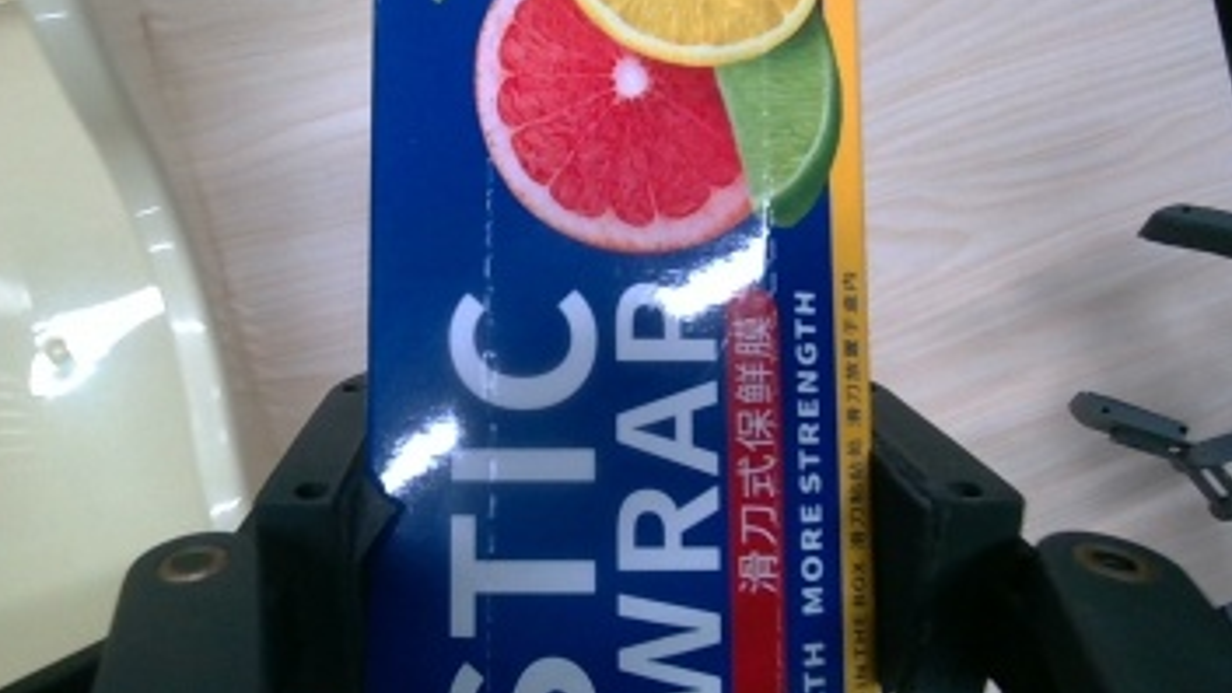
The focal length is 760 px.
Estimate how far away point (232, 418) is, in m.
0.186
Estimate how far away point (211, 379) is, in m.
0.187
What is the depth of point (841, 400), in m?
0.080
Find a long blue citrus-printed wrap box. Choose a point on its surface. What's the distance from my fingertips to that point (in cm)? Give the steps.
Where the fingertips would meet: pixel (590, 425), depth ≈ 11.4 cm
Long blue citrus-printed wrap box: pixel (621, 638), depth ≈ 7.7 cm
Forward = object depth - fingertip depth = 7.7 - 11.4 = -3.7 cm
Right of the fingertips ≈ 0.0 cm
Down from the fingertips ≈ 1.9 cm
Total distance = √(forward² + right² + down²) = √((-3.7)² + 0.0² + 1.9²) = 4.2 cm
